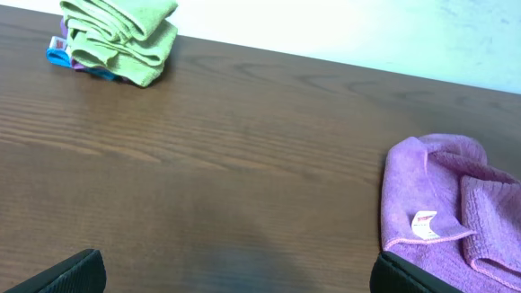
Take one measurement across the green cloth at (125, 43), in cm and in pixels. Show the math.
Actual span ≈ 13.9 cm
Opposite edges: (68, 43), (172, 43)
Apparent span = 172 - 68 = 104 px
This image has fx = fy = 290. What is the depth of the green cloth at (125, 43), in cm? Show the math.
Distance = focal length · actual span / apparent span = 290 · 13.9 / 104 = 38.8 cm
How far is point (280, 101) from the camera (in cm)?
45.4
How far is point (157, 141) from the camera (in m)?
0.34
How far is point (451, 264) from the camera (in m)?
0.28
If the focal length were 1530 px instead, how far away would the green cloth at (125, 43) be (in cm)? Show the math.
Distance = focal length · actual span / apparent span = 1530 · 13.9 / 104 = 204.5 cm
